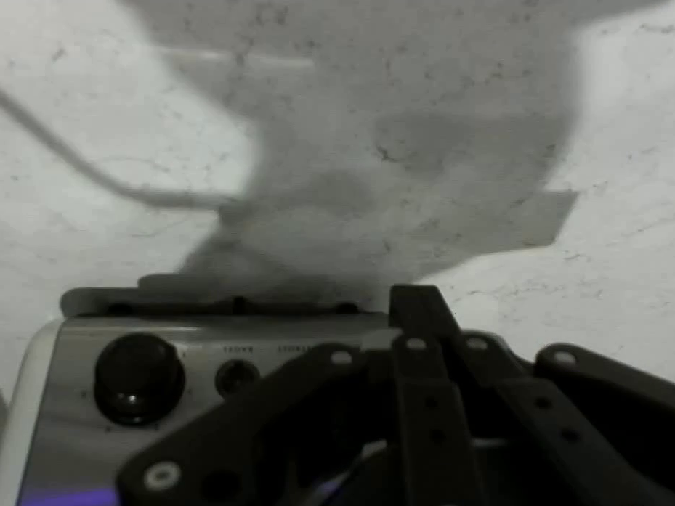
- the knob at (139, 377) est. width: 0.028 m.
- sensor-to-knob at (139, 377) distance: 0.164 m.
